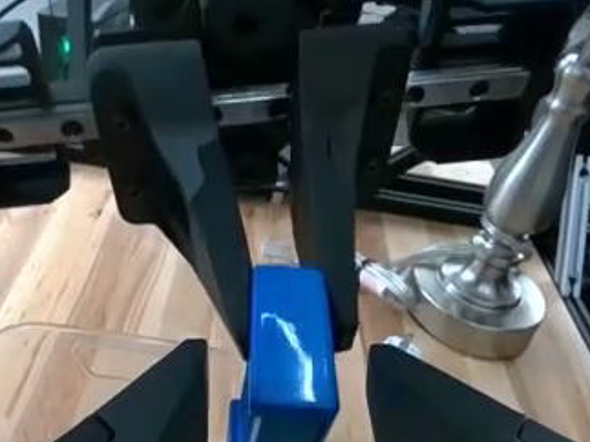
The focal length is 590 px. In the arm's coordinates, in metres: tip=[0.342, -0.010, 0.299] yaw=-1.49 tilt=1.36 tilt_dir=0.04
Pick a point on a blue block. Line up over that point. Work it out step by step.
Blue block: at (282, 413)
Spot straight below the gripper: (290, 379)
Offset right in the image ~ -0.002 m
Offset up in the image ~ -0.007 m
Image right, in the arm's axes = (cos(yaw), sin(yaw)) = (cos(-1.49), sin(-1.49)) = (0.081, -0.997)
Image up, in the arm's axes = (-sin(yaw), cos(yaw)) = (0.997, 0.081)
Move = offset right * image right + offset up * image up = -0.002 * (0.081, -0.997) + (-0.007) * (0.997, 0.081) = (-0.007, 0.001) m
Goal = tip + move = (0.342, -0.010) + (-0.007, 0.001) = (0.335, -0.009) m
Length of the move = sqrt((-0.007)**2 + 0.001**2) = 0.007 m
Lined up before the move (within 0.02 m)? 0.007 < 0.02, so yes
